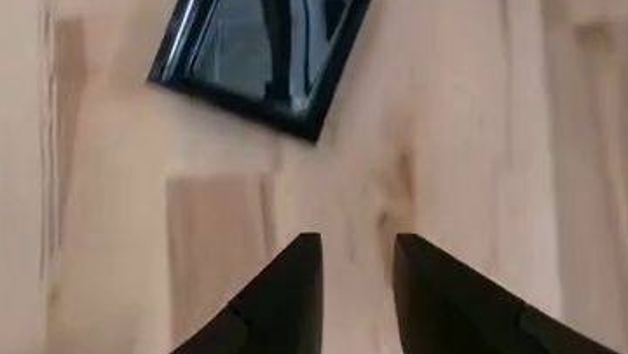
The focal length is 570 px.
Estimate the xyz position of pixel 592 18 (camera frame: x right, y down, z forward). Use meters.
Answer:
(0.090, -0.051, 0.180)

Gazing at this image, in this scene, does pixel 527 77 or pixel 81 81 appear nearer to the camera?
pixel 527 77

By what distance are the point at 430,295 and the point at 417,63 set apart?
0.405 ft

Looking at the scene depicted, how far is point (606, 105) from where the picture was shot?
0.179 m

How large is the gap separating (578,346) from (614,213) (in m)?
0.131

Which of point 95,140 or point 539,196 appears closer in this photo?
point 539,196

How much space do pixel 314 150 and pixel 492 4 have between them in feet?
0.252

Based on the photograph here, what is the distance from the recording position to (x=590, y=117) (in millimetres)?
180

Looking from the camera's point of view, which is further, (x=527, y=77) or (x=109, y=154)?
(x=109, y=154)

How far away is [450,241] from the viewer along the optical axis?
0.613 ft

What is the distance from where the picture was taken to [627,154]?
0.178 m

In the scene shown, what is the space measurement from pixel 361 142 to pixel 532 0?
2.86 inches

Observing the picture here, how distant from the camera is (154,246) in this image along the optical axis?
205 millimetres

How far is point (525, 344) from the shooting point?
6.4cm

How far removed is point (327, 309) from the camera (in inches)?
7.63

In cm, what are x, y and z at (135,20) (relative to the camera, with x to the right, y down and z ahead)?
(-6.7, -5.9, 20.9)

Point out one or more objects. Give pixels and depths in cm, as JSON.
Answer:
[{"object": "tilted square plate", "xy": [267, 23], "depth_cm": 19.0}]

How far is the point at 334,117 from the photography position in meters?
0.195
